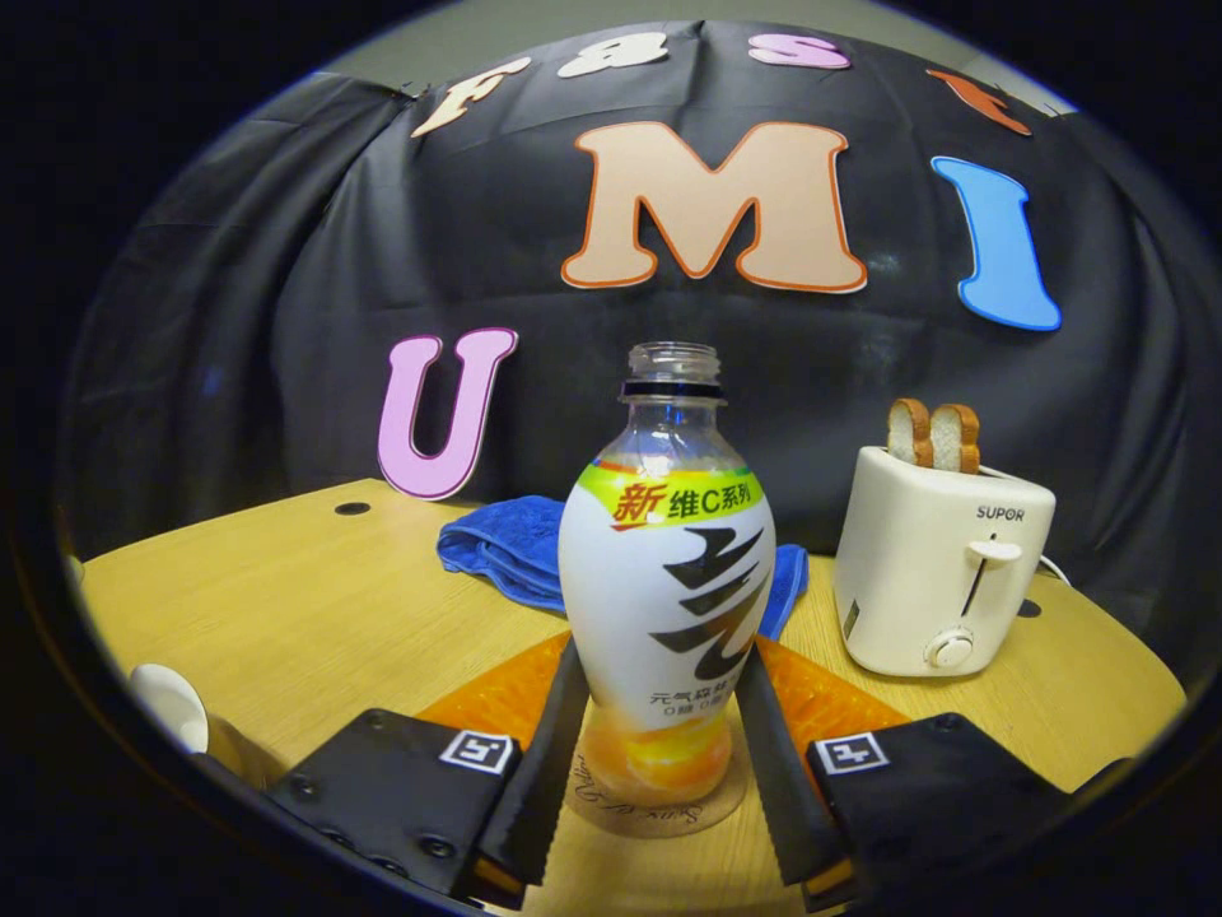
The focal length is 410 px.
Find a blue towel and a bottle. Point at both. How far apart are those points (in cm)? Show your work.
Blue towel: pixel (499, 543), depth ≈ 36.8 cm
Bottle: pixel (663, 524), depth ≈ 9.0 cm
Difference across the image ≈ 17.9 cm
Depth difference = 36.8 - 9.0 = 27.8 cm
Distance = √(difference across the image² + depth difference²) = √(17.9² + 27.8²) = 33.1 cm
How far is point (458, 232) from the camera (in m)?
0.500
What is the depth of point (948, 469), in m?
0.281
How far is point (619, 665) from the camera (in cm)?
9.7
